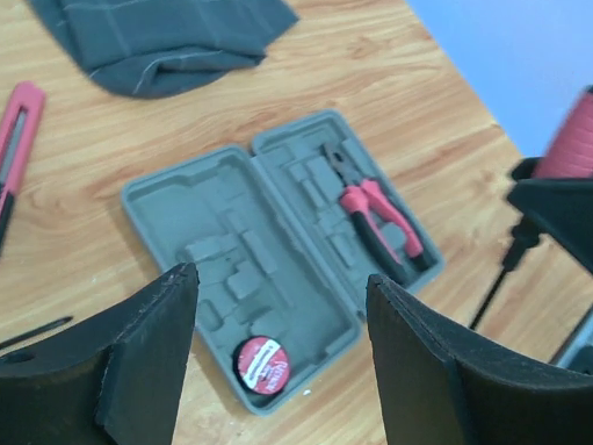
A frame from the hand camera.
[request] Could you check which is nearer to the camera, point (77, 92) or point (96, 420)?
[reply] point (96, 420)
[request] Could you check which is nearer to the camera, point (182, 246) or point (521, 381)?
[reply] point (521, 381)
[request] Could you check which is nearer to the camera, point (330, 280) or point (389, 291)?
[reply] point (389, 291)
[request] Could you estimate how far point (77, 122) is from the camera?
[reply] 0.372 m
